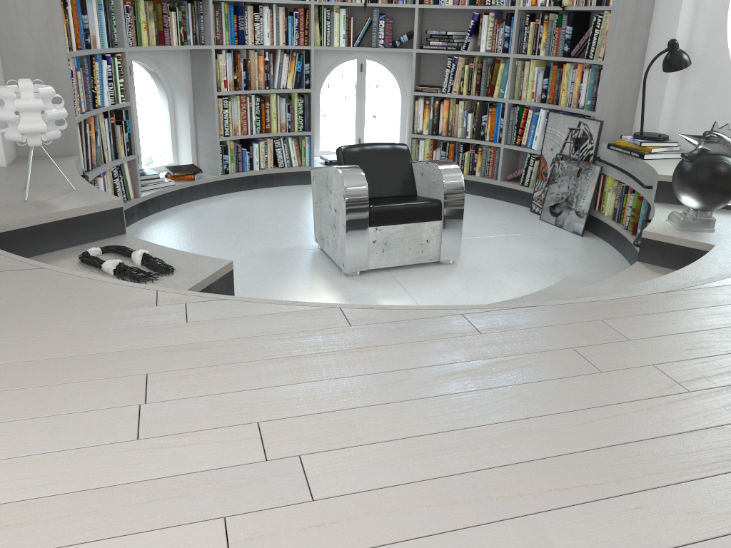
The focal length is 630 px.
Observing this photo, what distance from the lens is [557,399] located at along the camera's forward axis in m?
1.47

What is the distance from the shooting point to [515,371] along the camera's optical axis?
1.59 metres

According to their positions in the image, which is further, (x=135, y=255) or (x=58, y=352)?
(x=135, y=255)

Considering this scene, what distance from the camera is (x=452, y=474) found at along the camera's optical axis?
1219 mm

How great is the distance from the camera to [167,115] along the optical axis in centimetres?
1564

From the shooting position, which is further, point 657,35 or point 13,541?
point 657,35

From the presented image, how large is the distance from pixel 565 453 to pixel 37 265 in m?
1.80

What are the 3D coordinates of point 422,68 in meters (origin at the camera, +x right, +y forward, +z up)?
(0.55, 6.10, 1.80)

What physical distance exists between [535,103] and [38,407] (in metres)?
4.77

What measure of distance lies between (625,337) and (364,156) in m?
2.79

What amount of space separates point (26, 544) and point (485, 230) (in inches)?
167

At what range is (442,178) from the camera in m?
4.02

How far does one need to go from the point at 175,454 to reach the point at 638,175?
152 inches

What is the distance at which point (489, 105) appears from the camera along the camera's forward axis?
5698mm

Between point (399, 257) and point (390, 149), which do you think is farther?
point (390, 149)

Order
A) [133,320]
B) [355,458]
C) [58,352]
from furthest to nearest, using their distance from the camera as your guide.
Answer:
[133,320], [58,352], [355,458]

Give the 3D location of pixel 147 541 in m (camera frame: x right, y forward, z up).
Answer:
(-0.36, 1.04, -0.47)

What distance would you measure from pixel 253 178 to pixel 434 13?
2.28 meters

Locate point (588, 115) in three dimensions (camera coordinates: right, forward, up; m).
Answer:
(1.72, 4.88, 1.08)

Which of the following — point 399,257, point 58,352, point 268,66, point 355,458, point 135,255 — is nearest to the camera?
point 355,458

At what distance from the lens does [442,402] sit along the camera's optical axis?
1.45 metres

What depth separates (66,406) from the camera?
1.39 m

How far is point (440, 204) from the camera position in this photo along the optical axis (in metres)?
4.06
